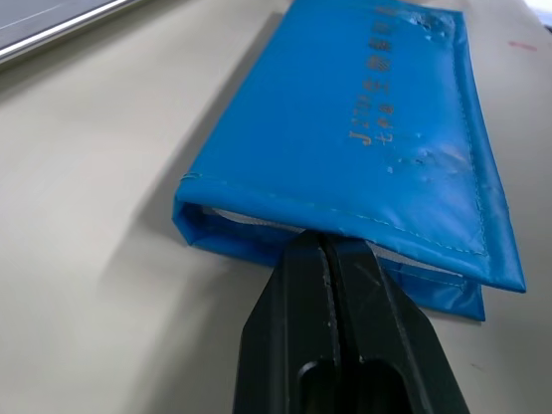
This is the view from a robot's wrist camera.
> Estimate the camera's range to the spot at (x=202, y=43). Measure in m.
~0.179m
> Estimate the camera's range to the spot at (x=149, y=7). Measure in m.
~0.197m
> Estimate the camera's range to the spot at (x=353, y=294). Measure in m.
~0.066m
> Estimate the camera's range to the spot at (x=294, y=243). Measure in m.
~0.086m
